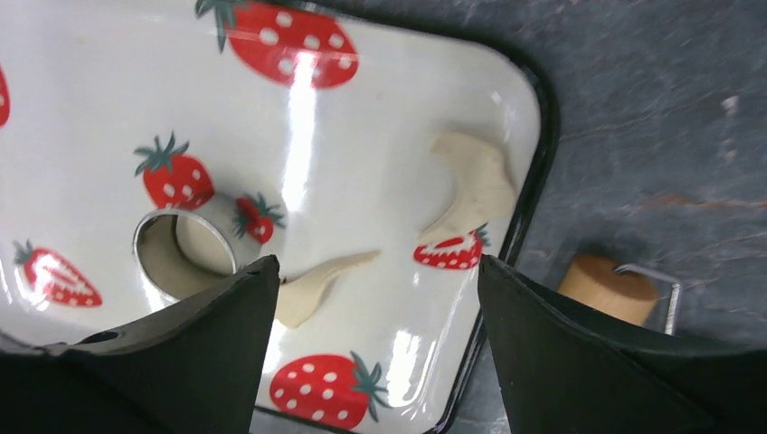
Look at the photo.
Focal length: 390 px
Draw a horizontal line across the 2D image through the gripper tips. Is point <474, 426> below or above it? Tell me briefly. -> In the 2D image, point <474, 426> is below the gripper tips.
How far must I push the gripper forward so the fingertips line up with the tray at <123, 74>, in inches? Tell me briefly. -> 4.5 inches ahead.
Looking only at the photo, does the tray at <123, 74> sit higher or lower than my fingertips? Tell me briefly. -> The tray at <123, 74> is higher in the photo.
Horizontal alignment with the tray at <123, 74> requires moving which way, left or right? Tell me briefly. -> Easy: left.
